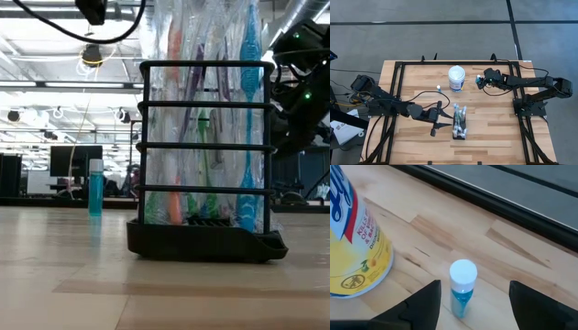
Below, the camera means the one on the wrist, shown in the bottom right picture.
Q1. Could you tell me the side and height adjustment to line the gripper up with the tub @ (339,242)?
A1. About 11.7 centimeters to the left and 1.7 centimeters up.

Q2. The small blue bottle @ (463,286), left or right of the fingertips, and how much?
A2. 0.8 centimeters to the left, more or less.

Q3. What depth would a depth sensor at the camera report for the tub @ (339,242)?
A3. 14.7 centimeters, roughly.

